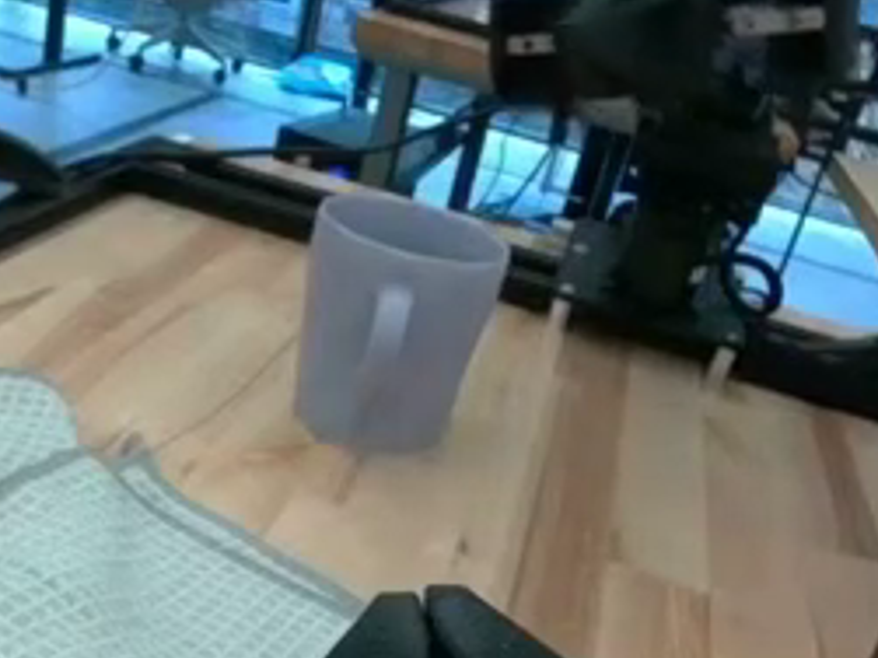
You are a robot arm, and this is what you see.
How much is the width of the mug at (407, 260)?
[A] 1.5 in
[B] 3.0 in
[C] 6.2 in
[D] 0.7 in
Answer:
[B] 3.0 in
Measure the mug at (407, 260) for me, longest side.
[A] 1.0 in
[B] 4.6 in
[C] 2.2 in
Answer:
[B] 4.6 in
Tell me which of the mug at (407, 260) and the cloth at (40, 645) sits nearer to the lens.
[A] the mug
[B] the cloth
Answer:
[B] the cloth
